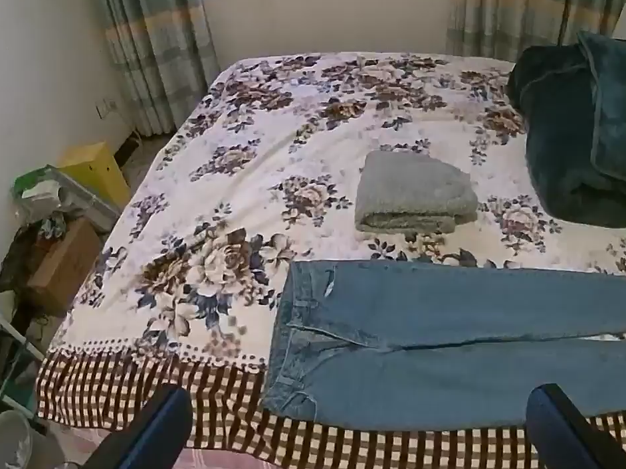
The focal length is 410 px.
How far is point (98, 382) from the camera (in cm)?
74.6
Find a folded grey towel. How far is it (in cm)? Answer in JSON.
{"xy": [413, 200], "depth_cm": 95.2}
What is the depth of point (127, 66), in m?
1.860
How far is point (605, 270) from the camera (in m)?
0.888
